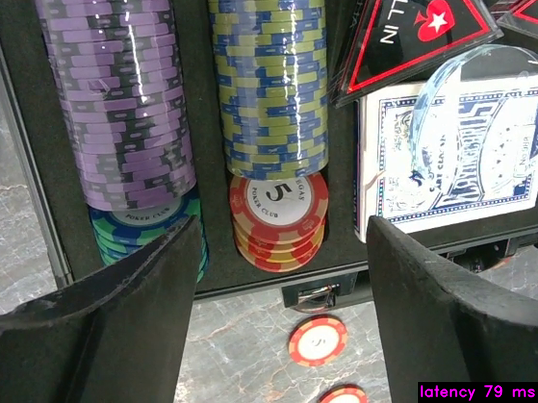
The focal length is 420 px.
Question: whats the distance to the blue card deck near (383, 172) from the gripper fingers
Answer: 4.8 centimetres

